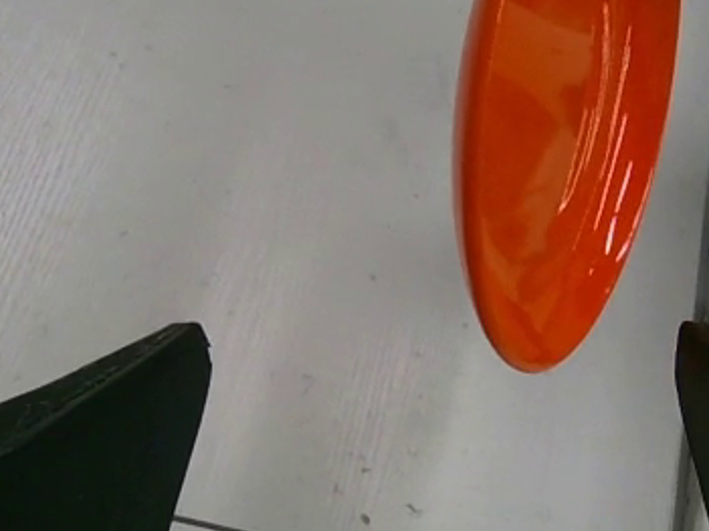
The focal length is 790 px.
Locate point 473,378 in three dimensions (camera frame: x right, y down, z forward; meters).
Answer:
(0.069, 0.065, 0.455)

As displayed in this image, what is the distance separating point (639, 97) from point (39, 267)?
0.901 feet

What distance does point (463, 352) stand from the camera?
456 millimetres

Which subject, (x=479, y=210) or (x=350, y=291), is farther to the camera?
(x=350, y=291)

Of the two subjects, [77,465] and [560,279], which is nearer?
[77,465]

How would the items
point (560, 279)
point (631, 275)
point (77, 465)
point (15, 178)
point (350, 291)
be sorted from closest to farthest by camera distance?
point (77, 465)
point (560, 279)
point (15, 178)
point (350, 291)
point (631, 275)

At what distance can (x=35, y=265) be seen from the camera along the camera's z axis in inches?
14.96

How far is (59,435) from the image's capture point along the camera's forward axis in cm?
10.5

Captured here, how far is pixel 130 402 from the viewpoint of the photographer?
125mm

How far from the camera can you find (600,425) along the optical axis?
0.483m

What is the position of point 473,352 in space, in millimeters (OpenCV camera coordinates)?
(70, 51, 459)

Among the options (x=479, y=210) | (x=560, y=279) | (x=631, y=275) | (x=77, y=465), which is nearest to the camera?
(x=77, y=465)

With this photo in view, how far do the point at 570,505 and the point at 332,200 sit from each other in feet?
0.748

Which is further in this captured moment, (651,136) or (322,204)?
(322,204)

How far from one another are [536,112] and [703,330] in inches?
4.35

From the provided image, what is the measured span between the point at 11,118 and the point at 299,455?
21.1 cm

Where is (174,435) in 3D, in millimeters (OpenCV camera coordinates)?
(-30, 29, 142)

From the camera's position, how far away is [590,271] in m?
0.246

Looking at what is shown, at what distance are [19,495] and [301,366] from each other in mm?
322

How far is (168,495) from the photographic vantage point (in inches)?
5.46

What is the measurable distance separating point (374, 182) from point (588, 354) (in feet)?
0.575

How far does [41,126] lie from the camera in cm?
39.6

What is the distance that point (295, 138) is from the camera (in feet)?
1.465
